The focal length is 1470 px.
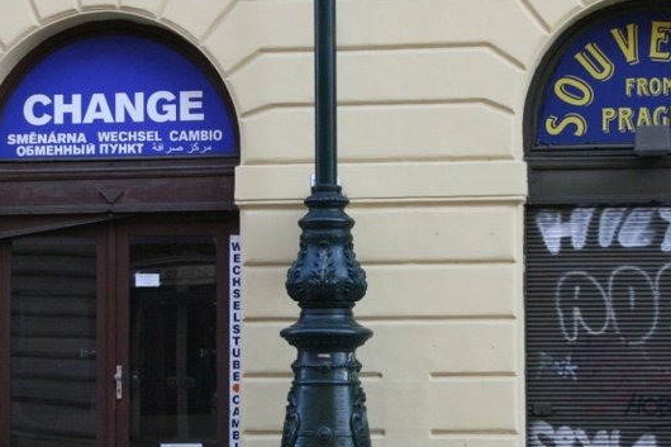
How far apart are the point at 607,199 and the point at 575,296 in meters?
0.73

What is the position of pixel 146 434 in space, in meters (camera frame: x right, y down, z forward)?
(-1.41, 1.58, 11.06)

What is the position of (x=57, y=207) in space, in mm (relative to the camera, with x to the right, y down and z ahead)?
(-2076, -123, 11117)

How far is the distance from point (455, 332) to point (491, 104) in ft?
5.38

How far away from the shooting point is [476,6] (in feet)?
34.6

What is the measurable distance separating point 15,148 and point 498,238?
3744 millimetres

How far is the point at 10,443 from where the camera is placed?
11.2m

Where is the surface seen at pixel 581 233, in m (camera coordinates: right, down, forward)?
(1.77, 0.07, 10.53)

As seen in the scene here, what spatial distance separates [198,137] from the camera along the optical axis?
11050mm

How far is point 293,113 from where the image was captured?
10689 mm

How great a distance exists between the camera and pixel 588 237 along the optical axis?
10.5m

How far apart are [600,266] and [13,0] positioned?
476 centimetres

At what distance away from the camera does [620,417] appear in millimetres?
10422

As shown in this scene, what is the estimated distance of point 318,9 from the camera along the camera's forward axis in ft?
31.7

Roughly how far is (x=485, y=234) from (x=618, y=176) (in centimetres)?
105

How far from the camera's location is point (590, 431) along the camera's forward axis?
1046 cm

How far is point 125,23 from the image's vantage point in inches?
441

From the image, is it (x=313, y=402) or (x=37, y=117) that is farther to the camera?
(x=37, y=117)

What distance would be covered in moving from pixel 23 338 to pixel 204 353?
140cm
